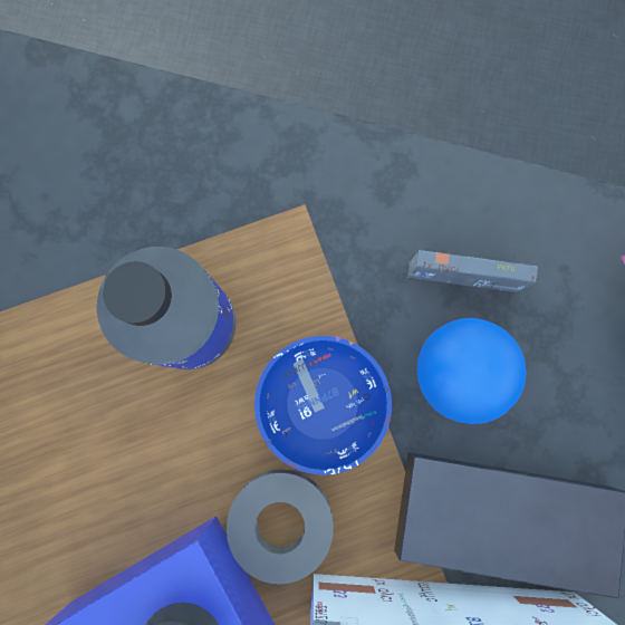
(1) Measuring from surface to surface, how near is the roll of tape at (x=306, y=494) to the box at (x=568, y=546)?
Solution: Around 4.3 cm
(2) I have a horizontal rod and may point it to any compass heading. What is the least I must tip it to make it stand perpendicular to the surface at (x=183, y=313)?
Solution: Around 37 deg
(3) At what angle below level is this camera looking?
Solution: Around 82 deg
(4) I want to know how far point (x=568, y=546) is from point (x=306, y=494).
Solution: Around 16.7 cm
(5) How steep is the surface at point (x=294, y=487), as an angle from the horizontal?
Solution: Around 0 deg
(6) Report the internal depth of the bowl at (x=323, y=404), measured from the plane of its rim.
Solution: Around 2.5 cm
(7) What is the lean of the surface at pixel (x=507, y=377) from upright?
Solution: Around 63 deg
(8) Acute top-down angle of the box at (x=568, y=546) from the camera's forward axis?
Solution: Around 81 deg
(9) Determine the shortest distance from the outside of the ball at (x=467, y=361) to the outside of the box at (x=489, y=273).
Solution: Around 2.8 cm
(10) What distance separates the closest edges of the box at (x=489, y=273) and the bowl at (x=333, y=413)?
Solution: Around 6.3 cm
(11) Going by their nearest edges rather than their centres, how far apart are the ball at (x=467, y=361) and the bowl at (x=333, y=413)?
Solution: Around 1.9 cm
